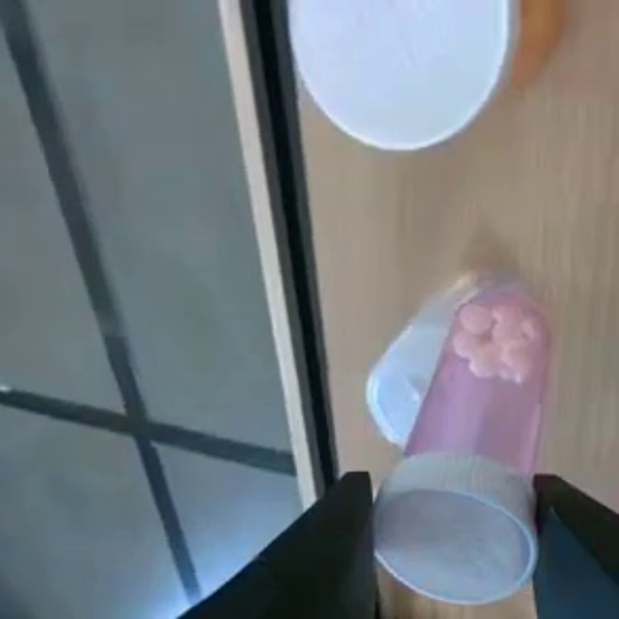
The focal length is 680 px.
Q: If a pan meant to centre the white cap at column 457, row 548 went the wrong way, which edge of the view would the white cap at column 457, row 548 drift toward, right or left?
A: right
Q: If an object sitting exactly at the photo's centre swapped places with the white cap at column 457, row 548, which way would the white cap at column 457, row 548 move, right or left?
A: left
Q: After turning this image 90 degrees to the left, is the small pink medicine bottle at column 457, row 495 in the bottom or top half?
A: top
